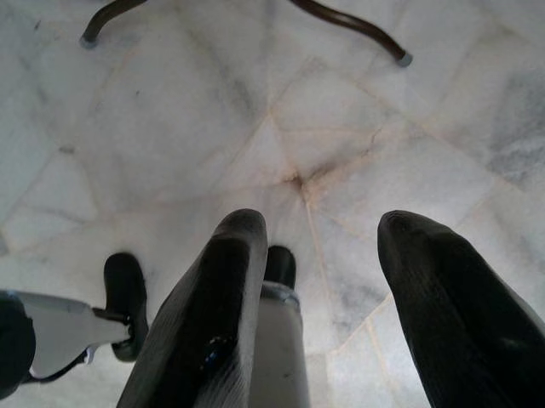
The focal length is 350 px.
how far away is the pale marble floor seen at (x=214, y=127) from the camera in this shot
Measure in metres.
0.672 m
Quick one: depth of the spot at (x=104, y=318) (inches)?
19.9 in
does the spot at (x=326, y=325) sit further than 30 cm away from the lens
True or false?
true
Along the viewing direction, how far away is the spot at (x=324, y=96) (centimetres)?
66.8 cm
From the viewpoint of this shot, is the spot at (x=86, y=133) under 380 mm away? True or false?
false
